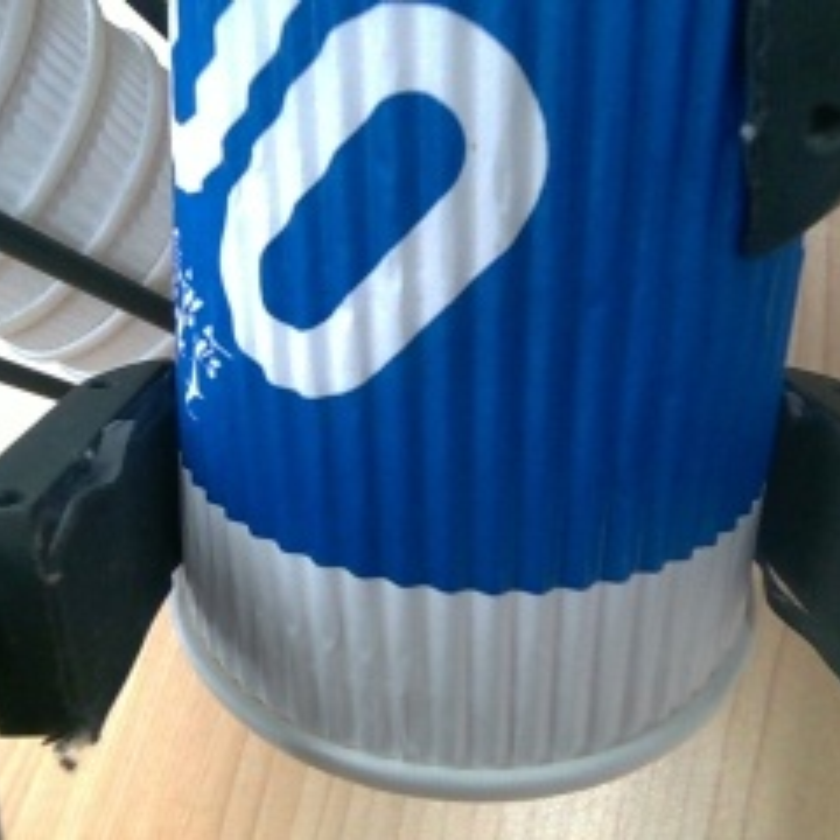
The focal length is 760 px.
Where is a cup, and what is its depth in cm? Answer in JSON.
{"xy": [484, 323], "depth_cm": 5.4}
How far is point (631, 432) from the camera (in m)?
0.06
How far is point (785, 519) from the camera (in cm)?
7.8
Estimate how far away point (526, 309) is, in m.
0.05
